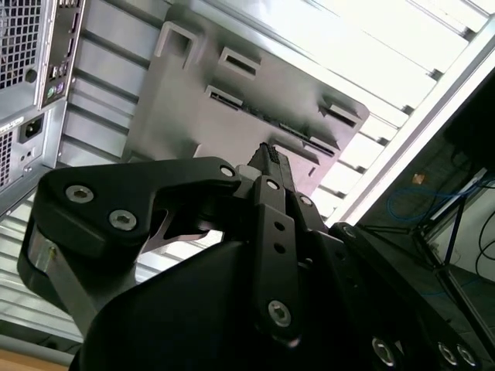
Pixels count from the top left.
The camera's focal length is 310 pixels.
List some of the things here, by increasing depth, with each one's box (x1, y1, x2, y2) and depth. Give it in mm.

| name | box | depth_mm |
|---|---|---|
| metal computer case | [0, 0, 84, 216] | 226 |
| black metal stand | [357, 196, 495, 361] | 1093 |

